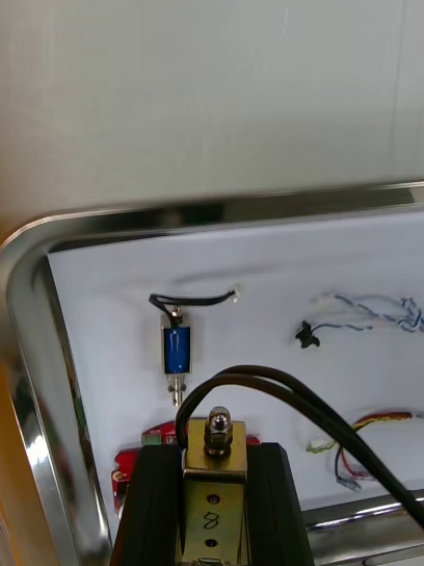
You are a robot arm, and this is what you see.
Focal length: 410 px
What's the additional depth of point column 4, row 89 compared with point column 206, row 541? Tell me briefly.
Around 6.3 centimeters, I think.
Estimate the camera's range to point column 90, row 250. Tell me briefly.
Maybe 19.2 centimeters.
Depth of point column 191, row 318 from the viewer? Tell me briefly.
It's about 21.5 centimeters away.
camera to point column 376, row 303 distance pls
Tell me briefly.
About 23.2 centimeters from the camera.
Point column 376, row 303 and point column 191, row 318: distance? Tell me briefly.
Around 10.6 centimeters.
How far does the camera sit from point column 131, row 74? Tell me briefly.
Roughly 16.8 centimeters.
